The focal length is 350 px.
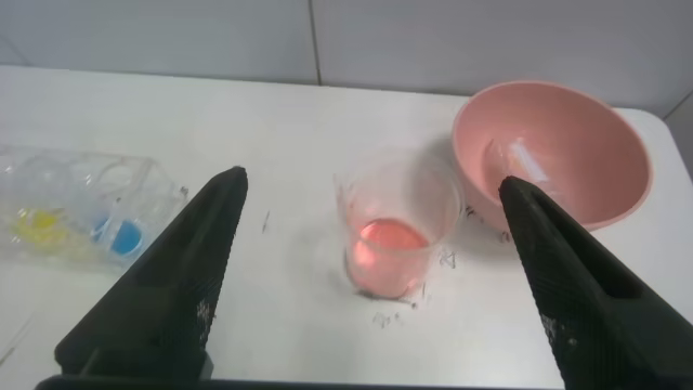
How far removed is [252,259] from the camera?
0.32 metres

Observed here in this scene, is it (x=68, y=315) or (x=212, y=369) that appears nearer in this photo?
(x=212, y=369)

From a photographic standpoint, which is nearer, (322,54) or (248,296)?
(248,296)

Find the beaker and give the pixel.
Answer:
(371,181)

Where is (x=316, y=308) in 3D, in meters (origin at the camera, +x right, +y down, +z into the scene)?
(-0.023, 0.091, 0.293)

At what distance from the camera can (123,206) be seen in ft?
0.93

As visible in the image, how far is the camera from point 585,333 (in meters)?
0.08

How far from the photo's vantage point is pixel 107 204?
30.8 centimetres

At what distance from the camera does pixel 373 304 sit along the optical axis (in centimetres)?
29.2

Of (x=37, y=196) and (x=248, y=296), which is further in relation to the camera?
(x=37, y=196)

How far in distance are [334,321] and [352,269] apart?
0.05 metres

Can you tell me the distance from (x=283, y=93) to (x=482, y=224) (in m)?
0.27

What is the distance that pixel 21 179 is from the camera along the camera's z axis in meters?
0.36

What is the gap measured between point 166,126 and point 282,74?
150 mm

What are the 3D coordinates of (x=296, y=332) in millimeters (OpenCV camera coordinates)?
(-39, 107, 283)

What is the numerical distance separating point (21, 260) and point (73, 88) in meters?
0.24

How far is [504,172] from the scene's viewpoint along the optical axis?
33.0cm

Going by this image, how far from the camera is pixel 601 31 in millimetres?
328
